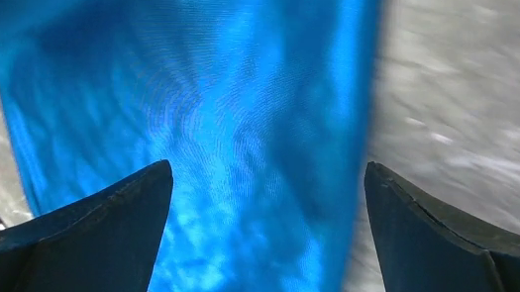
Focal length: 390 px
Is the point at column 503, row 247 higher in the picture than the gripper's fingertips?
No.
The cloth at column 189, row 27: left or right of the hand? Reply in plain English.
To bring the tool in line with the cloth, nudge it left.
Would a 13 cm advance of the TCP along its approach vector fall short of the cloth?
No
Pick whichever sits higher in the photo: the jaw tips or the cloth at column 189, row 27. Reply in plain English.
The cloth at column 189, row 27 is higher in the photo.
